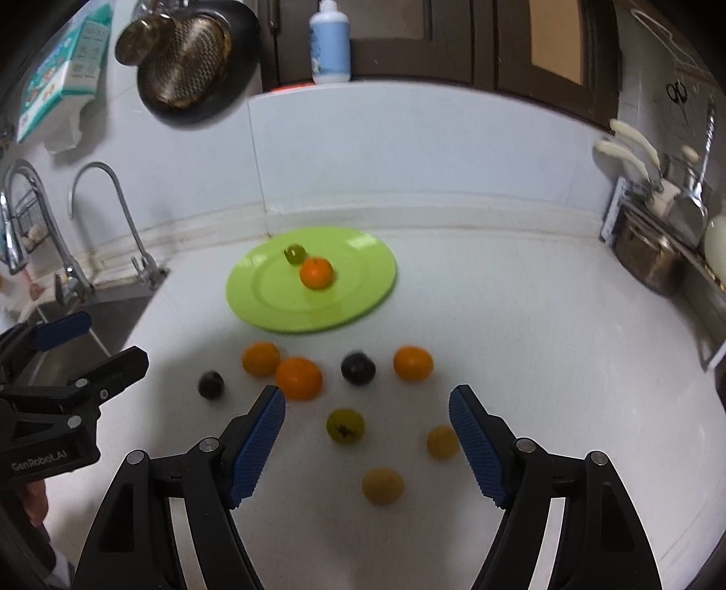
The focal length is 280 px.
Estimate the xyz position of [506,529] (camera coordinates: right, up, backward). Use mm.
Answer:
(30, -47, -41)

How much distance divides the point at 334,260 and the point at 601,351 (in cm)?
37.3

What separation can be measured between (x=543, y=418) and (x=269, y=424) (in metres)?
0.231

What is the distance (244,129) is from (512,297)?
0.454 m

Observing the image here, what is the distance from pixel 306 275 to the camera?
318 mm

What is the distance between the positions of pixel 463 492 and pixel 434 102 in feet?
1.544

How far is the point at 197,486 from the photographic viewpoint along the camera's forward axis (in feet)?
0.169

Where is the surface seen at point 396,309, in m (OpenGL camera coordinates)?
(0.033, 0.002, -0.311)

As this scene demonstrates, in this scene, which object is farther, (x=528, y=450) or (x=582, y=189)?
(x=582, y=189)

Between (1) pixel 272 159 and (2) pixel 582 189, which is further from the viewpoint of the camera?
(2) pixel 582 189

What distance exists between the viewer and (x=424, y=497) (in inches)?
6.57

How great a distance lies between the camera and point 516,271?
14.33 inches

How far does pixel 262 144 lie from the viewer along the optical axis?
35.3 cm

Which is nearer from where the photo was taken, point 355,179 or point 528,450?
point 528,450

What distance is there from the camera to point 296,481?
17.8 cm

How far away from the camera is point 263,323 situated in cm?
27.7

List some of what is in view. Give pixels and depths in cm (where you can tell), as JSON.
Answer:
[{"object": "pan", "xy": [190, 59]}, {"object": "small green fruit", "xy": [294, 253], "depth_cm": 36.6}, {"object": "soap bottle", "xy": [329, 41]}, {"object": "lime green plate", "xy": [372, 272], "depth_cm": 34.3}]

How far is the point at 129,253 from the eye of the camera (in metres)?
0.431
